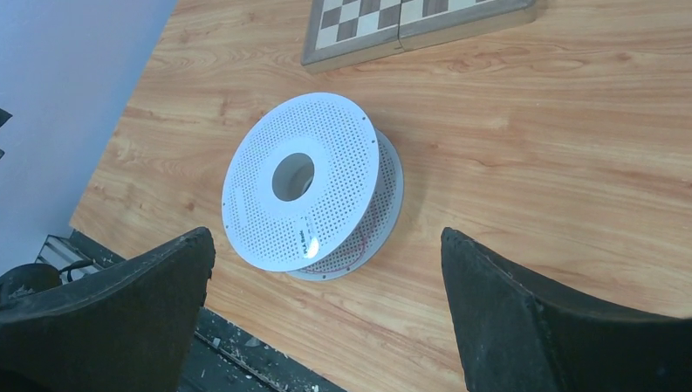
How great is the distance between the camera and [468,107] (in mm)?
393

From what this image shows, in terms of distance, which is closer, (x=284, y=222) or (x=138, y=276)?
(x=138, y=276)

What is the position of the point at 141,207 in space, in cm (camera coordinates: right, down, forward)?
(-34.5, 1.9, 62.2)

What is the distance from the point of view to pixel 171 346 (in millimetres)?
111

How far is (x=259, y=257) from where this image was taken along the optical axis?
0.373 m

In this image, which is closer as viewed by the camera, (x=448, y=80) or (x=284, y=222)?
(x=284, y=222)

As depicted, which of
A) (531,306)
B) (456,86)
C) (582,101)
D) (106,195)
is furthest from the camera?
(106,195)

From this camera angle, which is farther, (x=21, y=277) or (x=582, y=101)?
(x=21, y=277)

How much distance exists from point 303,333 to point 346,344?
0.054 metres

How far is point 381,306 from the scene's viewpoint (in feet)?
1.209

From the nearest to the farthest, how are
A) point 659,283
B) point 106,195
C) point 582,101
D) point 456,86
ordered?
point 659,283, point 582,101, point 456,86, point 106,195

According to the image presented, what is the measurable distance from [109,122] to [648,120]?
0.893 metres

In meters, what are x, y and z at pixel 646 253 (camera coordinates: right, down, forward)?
(0.226, 0.043, 0.284)

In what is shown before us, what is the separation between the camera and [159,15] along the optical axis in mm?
821

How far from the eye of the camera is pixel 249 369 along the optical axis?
1.374 ft

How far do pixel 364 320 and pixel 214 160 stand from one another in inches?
13.54

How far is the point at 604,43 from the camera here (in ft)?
1.141

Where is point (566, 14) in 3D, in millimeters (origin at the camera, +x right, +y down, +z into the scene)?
(221, -182, 374)

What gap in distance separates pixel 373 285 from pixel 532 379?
30.7 cm

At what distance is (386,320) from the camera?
0.361 m

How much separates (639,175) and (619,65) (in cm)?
10.6

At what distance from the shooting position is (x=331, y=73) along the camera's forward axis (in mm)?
506

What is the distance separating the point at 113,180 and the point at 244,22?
384 millimetres
